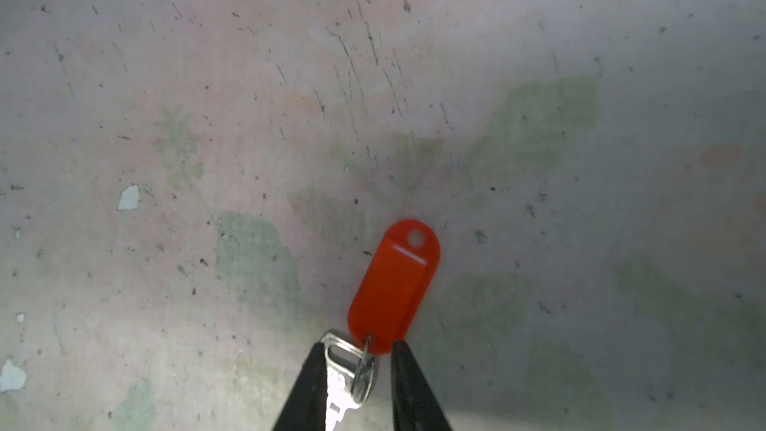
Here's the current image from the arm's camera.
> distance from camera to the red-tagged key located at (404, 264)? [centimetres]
11.1 centimetres, roughly.
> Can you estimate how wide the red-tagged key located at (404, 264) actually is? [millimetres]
About 22 millimetres across.
